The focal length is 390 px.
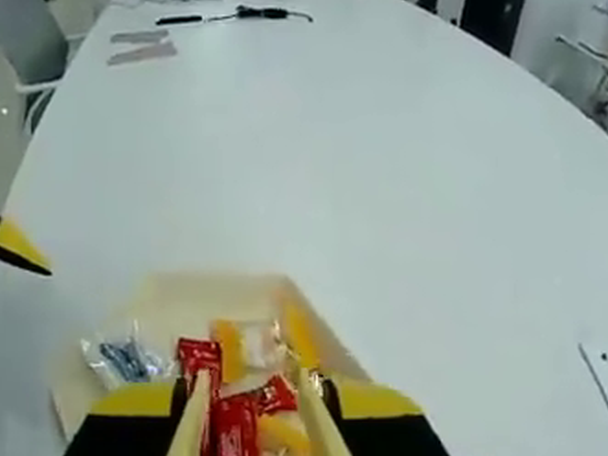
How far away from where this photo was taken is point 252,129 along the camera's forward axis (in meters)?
0.51

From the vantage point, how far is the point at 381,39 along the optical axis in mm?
898

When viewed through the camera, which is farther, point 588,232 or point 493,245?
point 588,232

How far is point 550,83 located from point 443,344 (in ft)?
8.92

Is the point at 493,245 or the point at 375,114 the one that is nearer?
the point at 493,245

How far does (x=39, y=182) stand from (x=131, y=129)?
0.498ft

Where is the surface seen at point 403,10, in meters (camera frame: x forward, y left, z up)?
(1.245, -0.391, 0.798)

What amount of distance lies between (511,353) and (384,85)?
52.7 centimetres

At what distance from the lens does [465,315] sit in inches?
13.25

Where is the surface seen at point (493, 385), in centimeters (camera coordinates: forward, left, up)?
(28.8, -16.7, -13.6)

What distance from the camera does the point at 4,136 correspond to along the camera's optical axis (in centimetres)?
182.6

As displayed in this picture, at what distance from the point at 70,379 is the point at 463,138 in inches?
23.69

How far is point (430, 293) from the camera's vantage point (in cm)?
35.1

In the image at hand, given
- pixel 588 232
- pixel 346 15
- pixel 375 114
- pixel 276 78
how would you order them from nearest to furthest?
1. pixel 588 232
2. pixel 375 114
3. pixel 276 78
4. pixel 346 15

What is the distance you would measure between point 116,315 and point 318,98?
1.530 ft

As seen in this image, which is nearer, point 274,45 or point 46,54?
point 274,45

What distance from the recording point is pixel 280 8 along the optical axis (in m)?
0.97

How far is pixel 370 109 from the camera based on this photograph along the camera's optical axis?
0.59 meters

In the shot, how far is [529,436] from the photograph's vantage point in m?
0.25

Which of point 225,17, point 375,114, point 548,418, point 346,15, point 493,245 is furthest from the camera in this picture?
point 346,15

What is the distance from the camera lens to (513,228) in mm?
432

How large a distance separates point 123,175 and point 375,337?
329mm

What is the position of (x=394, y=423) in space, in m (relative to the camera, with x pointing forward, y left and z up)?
(0.084, -0.023, -0.048)
